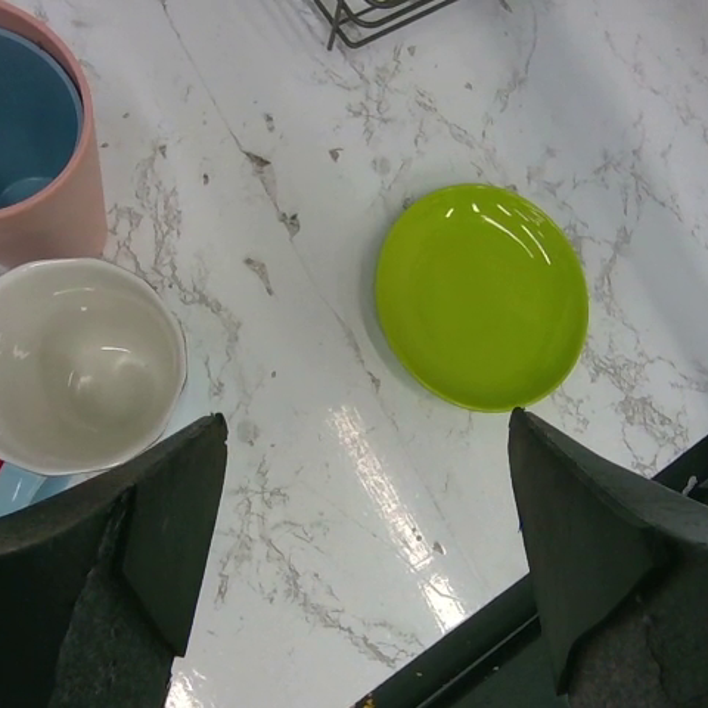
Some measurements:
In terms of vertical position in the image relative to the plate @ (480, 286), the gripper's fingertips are further down.
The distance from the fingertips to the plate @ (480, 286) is 25.7 cm.
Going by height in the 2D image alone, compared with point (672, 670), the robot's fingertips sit higher.
